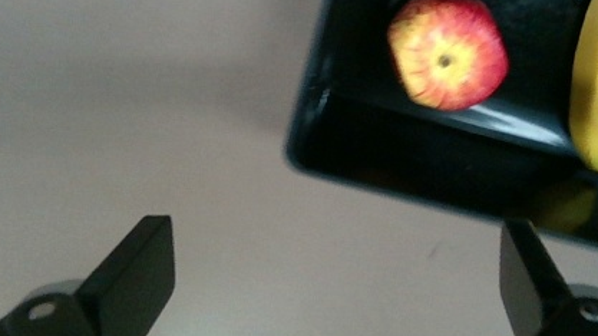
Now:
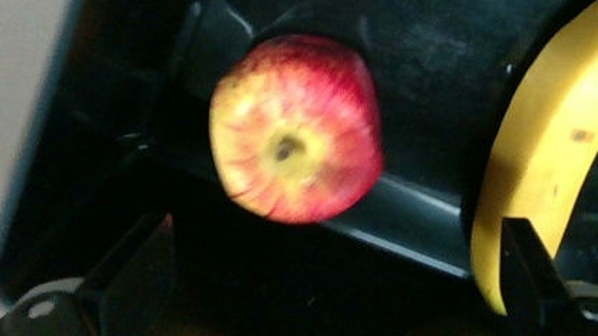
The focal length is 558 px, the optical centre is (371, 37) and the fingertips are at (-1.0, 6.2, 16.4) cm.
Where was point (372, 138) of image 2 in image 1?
[500, 45]
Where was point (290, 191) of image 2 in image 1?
[452, 87]
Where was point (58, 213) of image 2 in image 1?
[306, 121]
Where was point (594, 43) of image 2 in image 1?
out of view
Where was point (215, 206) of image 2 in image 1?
[386, 119]
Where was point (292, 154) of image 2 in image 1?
[451, 63]
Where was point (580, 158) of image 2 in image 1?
out of view
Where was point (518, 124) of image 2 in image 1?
[592, 31]
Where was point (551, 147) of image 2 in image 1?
out of view
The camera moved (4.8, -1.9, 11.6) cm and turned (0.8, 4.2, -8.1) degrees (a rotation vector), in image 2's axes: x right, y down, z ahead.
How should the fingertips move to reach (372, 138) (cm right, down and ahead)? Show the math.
Match in image 1: (500, 45)
Lens distortion: small
With the camera's turn undone = (500, 45) rotated by (-0.8, -4.2, 8.1) degrees = (455, 68)
Disparity in x = 455 − 372 = 83 px
Pixels from centre = 455 − 371 = 84 px
Depth = (focal length × move right − pixels from centre × move ahead) / disparity = (558 × 4.8 − 84 × 11.6) / 83 = (2678.4 − 974.4) / 83 = 1704 / 83 = 20.5 cm
Right of the camera = (x − centre x) × depth / focal length = (372 − 371) × 20.5 / 558 = 0.0 cm
Down from the camera = (y − centre y) × depth / focal length = (138 − 37) × 20.5 / 558 = 3.7 cm
Offset = (right, down, depth) − fingertips = (0.0, 3.7, 20.5) − (-1.0, 6.2, 16.4) = (1.0, -2.5, 4.1) cm
Between the fingers? no
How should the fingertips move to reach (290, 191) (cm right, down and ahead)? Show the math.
Match in image 1: (452, 87)
Lens distortion: small
With the camera's turn undone = (452, 87) rotated by (-0.8, -4.2, 8.1) degrees = (402, 102)
Disparity in x = 402 − 290 = 112 px
Pixels from centre = 402 − 371 = 31 px
Depth = (focal length × move right − pixels from centre × move ahead) / disparity = (558 × 4.8 − 31 × 11.6) / 112 = (2678.4 − 359.6) / 112 = 2318.8 / 112 = 20.7 cm
Right of the camera = (x − centre x) × depth / focal length = (290 − 371) × 20.7 / 558 = -3.0 cm
Down from the camera = (y − centre y) × depth / focal length = (191 − 37) × 20.7 / 558 = 5.7 cm
Offset = (right, down, depth) − fingertips = (-3.0, 5.7, 20.7) − (-1.0, 6.2, 16.4) = (-2.0, -0.5, 4.3) cm
Between the fingers? no
